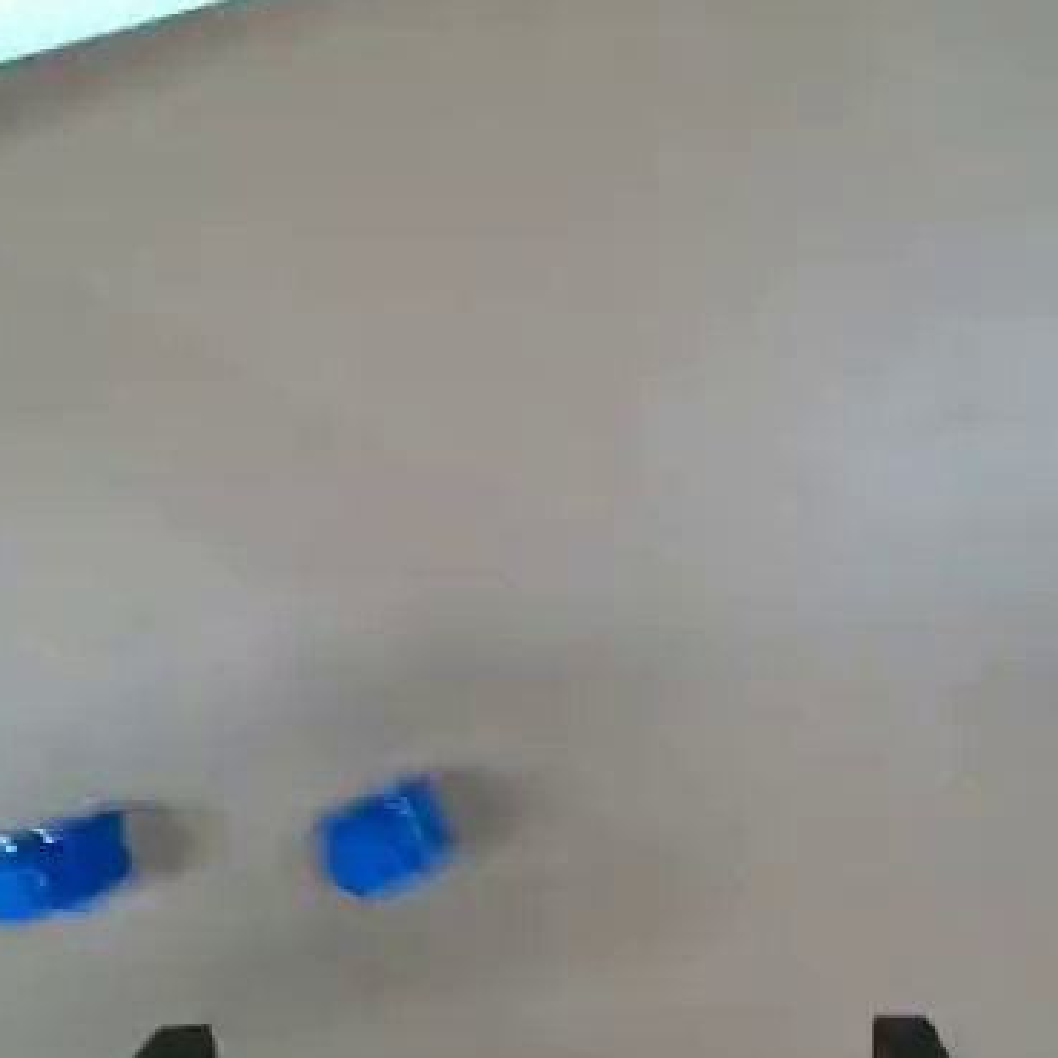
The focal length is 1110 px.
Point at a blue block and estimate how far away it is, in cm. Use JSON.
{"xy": [44, 870], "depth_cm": 39.0}
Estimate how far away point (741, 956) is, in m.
0.430
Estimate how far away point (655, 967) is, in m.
0.431
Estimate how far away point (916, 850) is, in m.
0.425
